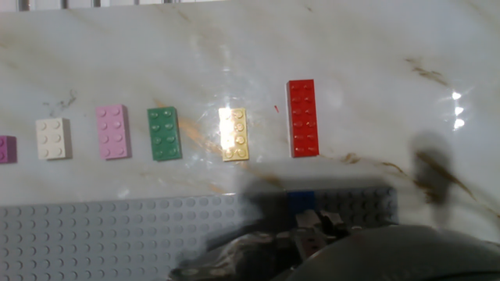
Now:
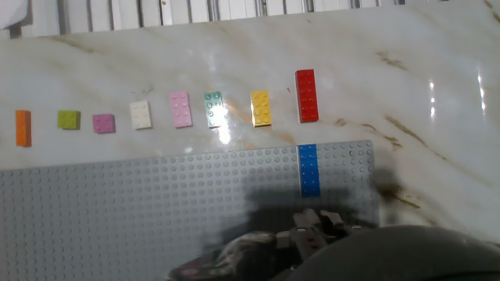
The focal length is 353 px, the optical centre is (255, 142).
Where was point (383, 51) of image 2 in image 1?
[416, 56]
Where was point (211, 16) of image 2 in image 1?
out of view
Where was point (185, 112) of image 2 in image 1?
[118, 137]
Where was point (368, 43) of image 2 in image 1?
[394, 44]
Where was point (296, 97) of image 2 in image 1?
[287, 120]
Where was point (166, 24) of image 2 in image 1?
[101, 5]
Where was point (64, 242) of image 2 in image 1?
out of view
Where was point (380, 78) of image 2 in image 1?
[409, 96]
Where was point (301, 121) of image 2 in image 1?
[294, 155]
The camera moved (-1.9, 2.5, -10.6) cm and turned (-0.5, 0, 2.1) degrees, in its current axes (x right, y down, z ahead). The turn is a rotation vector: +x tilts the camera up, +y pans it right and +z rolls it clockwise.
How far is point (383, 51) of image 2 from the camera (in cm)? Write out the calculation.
Match in image 1: (416, 56)
Lens distortion: small
With the camera's turn undone = (416, 56) rotated by (0.5, 0, -2.1) degrees = (413, 47)
Parallax in x = 413 − 383 = 30 px
Pixels from centre = 413 − 255 = 158 px
Depth = (focal length × move right − pixels from centre × move ahead) ÷ parallax = (353 × (-1.9) − 158 × (-10.6)) ÷ 30 = (-670.7 − (-1674.8)) ÷ 30 = 1004.1 ÷ 30 = 33.5 cm
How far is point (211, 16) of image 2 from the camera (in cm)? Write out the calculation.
Match in image 1: out of view, so can't triangulate
Depth by eye ≈ 33.5 cm
